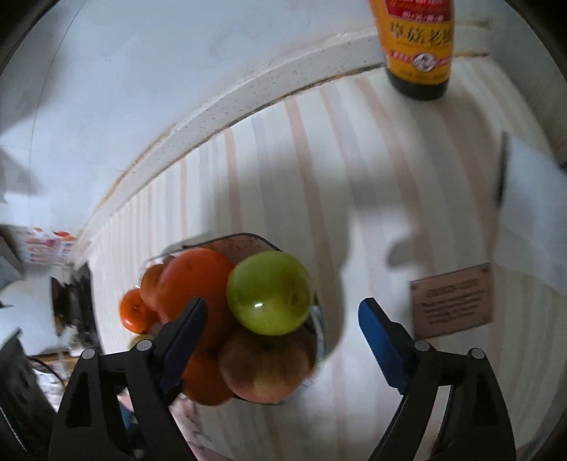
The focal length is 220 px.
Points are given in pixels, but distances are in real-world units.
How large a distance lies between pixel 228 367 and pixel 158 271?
5.08 inches

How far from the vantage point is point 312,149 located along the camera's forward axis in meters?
0.18

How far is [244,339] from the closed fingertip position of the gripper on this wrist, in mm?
37

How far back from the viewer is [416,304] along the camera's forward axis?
13.6 centimetres

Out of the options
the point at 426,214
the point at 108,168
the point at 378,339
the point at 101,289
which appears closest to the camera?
the point at 378,339

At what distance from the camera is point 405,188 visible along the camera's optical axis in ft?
0.47

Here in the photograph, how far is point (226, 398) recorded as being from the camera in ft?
0.50

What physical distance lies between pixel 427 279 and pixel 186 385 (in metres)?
0.20

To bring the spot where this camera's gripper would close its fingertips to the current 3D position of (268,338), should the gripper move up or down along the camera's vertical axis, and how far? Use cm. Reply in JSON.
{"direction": "down", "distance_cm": 2.4}

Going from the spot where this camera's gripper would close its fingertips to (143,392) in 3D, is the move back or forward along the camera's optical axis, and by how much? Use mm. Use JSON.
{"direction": "back", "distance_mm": 84}

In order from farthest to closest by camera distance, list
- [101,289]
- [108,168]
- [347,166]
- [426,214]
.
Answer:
[101,289]
[108,168]
[347,166]
[426,214]

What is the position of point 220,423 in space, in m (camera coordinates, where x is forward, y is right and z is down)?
(0.215, -0.086, 0.244)

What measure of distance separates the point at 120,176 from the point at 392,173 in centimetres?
38.4

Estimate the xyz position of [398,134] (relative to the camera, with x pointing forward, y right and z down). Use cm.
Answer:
(14.7, 9.3, -8.7)

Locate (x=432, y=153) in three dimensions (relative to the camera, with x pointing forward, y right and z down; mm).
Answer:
(134, 116, -69)

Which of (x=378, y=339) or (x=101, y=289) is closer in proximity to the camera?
(x=378, y=339)

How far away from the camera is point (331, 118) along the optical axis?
0.17 m

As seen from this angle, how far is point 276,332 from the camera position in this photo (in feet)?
0.40

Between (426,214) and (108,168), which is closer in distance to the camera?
(426,214)

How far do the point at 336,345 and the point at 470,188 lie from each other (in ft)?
0.54

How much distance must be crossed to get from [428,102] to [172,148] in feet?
0.97

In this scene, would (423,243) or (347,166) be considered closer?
(423,243)

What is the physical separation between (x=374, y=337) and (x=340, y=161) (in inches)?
5.32

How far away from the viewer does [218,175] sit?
22.9cm

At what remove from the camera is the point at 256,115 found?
0.21 metres

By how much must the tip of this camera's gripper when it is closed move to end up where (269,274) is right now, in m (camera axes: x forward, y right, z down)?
(-0.013, -0.009, -0.019)

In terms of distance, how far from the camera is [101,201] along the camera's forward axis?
33.8 centimetres
